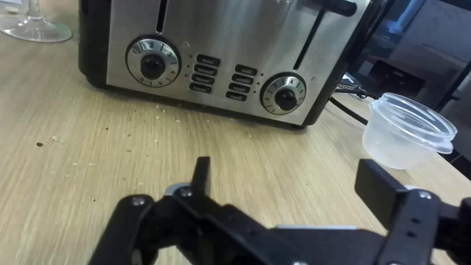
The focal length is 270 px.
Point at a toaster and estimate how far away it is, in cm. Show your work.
Location: (249, 57)
Opposite edges: (79, 63), (347, 63)
Size in pixels = 347 - 79 = 268 px
Physical size ≈ 27.5 cm
Distance = focal length · physical size / size in pixels = 270 · 27.5 / 268 = 27.7 cm
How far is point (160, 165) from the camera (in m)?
0.226
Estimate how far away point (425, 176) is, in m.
0.364
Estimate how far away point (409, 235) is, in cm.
8.4
